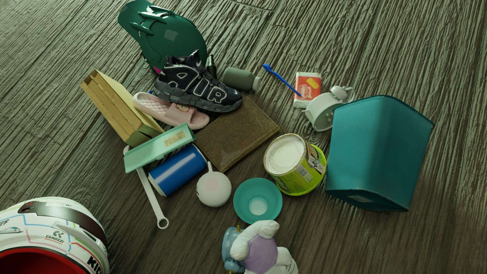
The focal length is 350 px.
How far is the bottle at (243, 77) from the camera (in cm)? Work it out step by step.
Edge pixels: (222, 75), (259, 85)
True size across the line of sight ≈ 11.6 cm
Size in the image = √((259 − 222)² + (85 − 75)²) = 38 px
Depth = focal length × true size / size in the image = 350 × 11.6 / 38 = 106.8 cm
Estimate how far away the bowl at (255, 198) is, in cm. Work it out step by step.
Edge pixels: (233, 200), (282, 201)
True size across the line of sight ≈ 12.6 cm
Size in the image = √((282 − 233)² + (201 − 200)²) = 49 px
Depth = focal length × true size / size in the image = 350 × 12.6 / 49 = 90.0 cm
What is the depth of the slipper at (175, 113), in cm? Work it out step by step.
Edge pixels: (132, 100), (208, 123)
True size across the line of sight ≈ 22.5 cm
Size in the image = √((208 − 132)² + (123 − 100)²) = 79 px
Depth = focal length × true size / size in the image = 350 × 22.5 / 79 = 99.7 cm
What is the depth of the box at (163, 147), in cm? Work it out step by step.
Edge pixels: (124, 164), (192, 131)
True size across the line of sight ≈ 19.8 cm
Size in the image = √((192 − 124)² + (164 − 131)²) = 76 px
Depth = focal length × true size / size in the image = 350 × 19.8 / 76 = 91.2 cm
